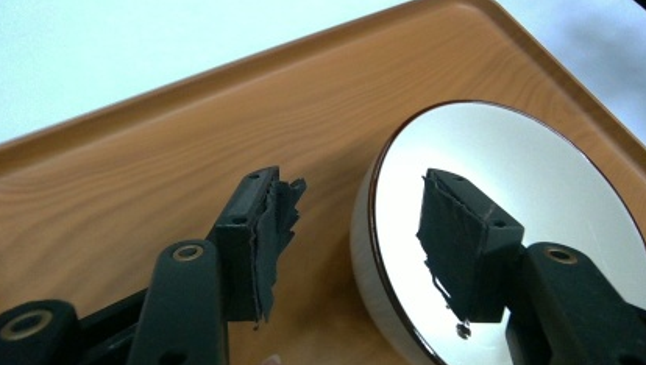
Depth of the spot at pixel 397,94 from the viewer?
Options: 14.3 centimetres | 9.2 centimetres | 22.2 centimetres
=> 22.2 centimetres
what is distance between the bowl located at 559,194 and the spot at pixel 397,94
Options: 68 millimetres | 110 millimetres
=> 110 millimetres
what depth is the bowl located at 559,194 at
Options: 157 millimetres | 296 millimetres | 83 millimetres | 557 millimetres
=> 157 millimetres
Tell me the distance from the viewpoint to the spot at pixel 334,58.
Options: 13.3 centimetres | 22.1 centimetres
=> 22.1 centimetres
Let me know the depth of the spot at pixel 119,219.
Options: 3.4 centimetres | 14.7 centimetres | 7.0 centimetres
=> 14.7 centimetres
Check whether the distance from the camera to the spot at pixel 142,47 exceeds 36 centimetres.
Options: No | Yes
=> No
